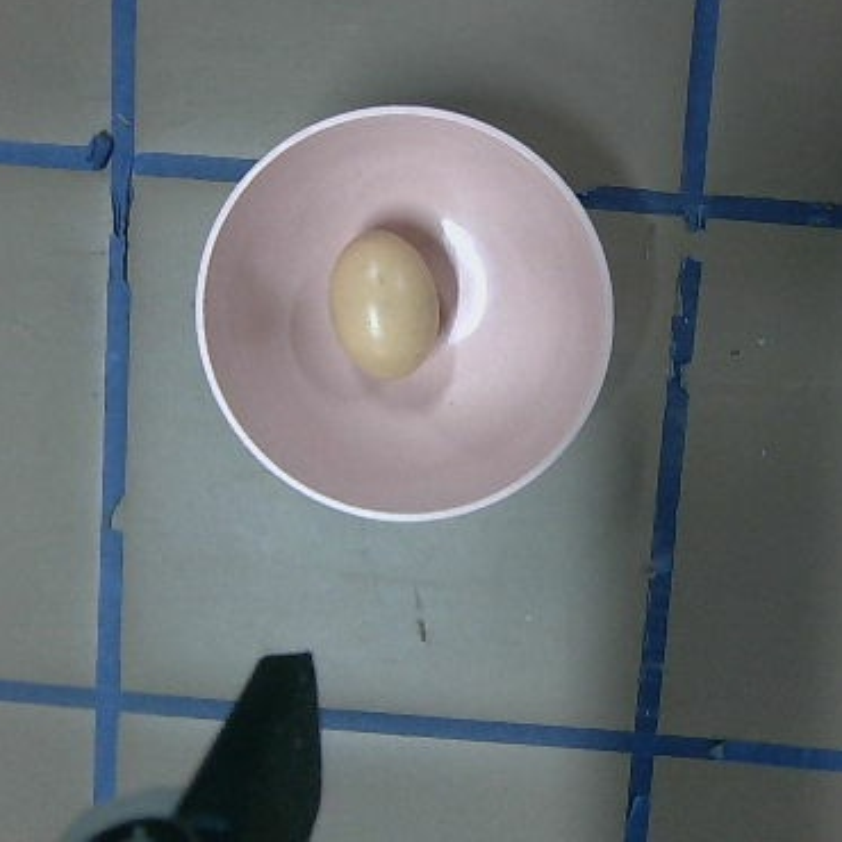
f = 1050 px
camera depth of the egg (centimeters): 40.2
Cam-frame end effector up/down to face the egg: up
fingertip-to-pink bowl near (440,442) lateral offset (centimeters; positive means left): 5.7
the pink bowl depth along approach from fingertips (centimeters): 26.2
